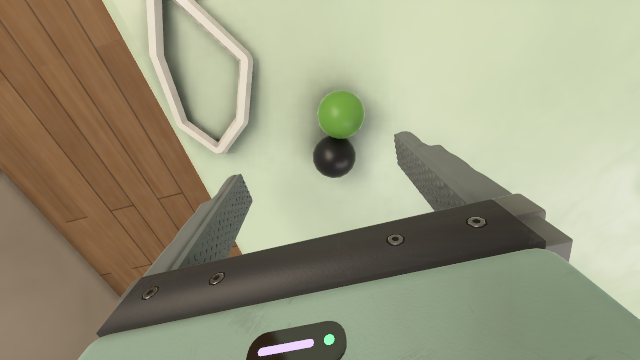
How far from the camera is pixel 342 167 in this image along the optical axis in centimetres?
19.6

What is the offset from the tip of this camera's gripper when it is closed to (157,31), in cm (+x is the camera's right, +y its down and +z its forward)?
(-11.1, -9.4, -1.0)

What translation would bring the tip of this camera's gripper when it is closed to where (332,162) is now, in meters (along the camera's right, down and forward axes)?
(0.010, -0.005, 0.008)

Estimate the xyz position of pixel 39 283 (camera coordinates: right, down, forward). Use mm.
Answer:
(-1191, 439, 1088)

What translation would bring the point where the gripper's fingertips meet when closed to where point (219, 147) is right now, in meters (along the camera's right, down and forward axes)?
(-0.084, -0.019, 0.029)

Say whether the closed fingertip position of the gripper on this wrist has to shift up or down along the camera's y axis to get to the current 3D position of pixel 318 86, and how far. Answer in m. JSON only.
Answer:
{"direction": "up", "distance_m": 0.066}

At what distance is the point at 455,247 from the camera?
0.060m

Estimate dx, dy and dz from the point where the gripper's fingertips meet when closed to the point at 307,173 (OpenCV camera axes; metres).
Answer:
(-0.011, 0.002, 0.051)

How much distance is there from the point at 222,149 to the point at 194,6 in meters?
0.101

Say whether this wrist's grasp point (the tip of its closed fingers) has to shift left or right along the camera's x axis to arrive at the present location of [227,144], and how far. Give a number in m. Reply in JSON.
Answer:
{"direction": "left", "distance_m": 0.077}

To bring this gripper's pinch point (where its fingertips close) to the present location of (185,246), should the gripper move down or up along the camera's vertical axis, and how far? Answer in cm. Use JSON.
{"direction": "down", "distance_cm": 3.7}

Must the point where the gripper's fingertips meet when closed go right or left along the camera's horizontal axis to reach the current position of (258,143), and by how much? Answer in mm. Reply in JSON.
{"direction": "left", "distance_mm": 53}

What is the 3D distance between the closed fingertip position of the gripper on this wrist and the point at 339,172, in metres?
0.020

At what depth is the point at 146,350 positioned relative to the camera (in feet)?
0.183

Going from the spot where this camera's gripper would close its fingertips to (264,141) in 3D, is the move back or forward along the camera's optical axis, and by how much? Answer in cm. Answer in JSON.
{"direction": "forward", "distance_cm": 3.7}

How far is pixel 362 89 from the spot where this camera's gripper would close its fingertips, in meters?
0.074

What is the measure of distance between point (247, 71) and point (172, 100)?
0.064m

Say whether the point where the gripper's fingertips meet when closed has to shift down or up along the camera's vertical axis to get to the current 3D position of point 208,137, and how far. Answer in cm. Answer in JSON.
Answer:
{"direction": "up", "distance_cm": 2.8}

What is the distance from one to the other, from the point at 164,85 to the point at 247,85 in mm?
62

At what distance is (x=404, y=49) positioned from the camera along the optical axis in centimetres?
18.8
